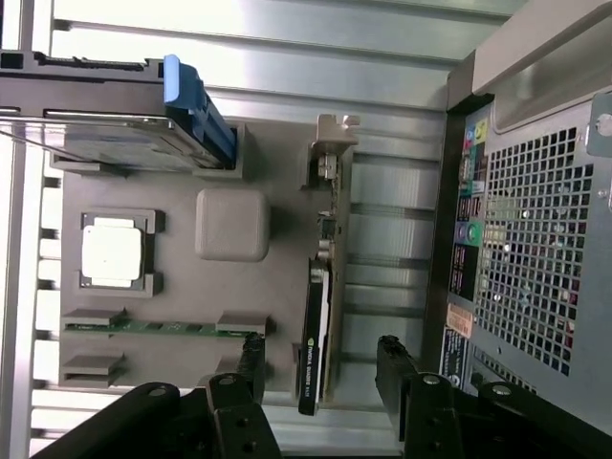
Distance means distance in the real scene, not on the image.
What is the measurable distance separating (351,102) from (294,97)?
0.148 ft

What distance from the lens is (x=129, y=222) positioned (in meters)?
0.273

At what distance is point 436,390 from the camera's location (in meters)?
0.097

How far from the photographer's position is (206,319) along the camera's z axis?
11.48 inches

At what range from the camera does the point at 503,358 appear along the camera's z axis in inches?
8.24

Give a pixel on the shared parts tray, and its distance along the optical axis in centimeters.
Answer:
[281,172], 28.9 centimeters

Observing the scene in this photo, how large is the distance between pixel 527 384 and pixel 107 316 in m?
0.267

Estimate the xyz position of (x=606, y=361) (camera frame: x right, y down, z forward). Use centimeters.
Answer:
(11.5, 4.9, 14.2)

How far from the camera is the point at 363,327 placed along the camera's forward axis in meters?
0.302

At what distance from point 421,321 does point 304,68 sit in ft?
0.725

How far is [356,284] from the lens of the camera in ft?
0.987

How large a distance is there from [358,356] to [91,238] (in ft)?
0.725

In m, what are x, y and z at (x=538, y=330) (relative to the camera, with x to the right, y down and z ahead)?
(0.114, 0.047, 0.182)

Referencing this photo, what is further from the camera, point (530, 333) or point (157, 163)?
point (157, 163)

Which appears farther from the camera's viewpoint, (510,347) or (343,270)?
(343,270)

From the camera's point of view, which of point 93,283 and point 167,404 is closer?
point 167,404

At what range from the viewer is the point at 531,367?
0.184 meters

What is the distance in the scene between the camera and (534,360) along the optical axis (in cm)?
18.3
